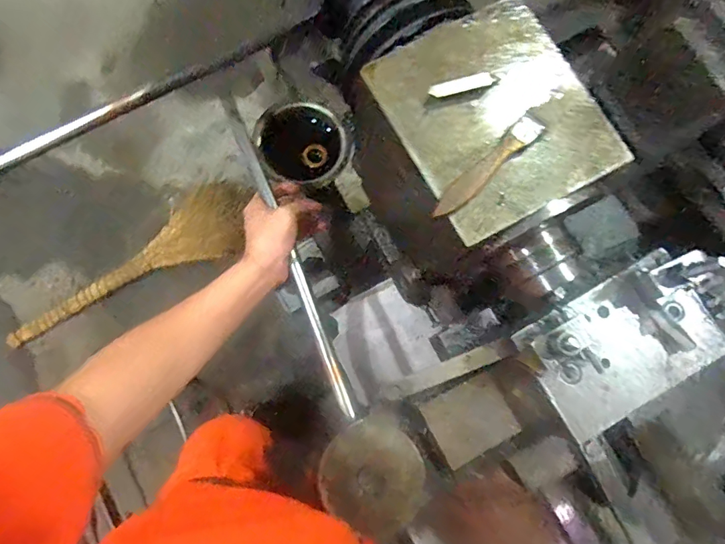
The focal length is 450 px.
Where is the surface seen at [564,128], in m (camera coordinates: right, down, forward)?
(0.158, -0.113, 0.357)

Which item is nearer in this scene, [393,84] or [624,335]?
[393,84]

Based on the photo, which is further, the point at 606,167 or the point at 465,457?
the point at 465,457

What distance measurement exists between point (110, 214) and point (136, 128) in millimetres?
331

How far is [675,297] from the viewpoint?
44.6 cm

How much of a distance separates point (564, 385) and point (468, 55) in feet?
0.999

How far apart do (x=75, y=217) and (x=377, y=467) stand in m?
1.465

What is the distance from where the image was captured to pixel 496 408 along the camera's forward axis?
450 mm

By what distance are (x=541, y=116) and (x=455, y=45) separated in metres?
0.091

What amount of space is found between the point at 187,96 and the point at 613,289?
134.6 centimetres

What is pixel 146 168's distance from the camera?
147.5cm

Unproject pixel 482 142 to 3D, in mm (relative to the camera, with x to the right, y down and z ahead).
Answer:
(93, -100, 349)

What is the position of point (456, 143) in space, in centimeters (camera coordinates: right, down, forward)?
(7.3, -10.0, 35.1)

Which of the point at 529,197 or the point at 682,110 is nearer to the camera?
the point at 529,197

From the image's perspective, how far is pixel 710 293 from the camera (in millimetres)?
466

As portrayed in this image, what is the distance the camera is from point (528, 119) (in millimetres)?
348

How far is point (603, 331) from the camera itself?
435 millimetres

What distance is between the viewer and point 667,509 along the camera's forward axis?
1.613 ft

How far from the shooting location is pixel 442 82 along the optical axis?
1.178 ft

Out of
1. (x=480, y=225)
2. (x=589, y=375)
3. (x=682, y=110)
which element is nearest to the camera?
(x=480, y=225)

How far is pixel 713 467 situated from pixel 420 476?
0.450 m

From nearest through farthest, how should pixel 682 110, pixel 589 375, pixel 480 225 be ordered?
pixel 480 225
pixel 589 375
pixel 682 110

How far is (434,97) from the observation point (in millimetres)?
359
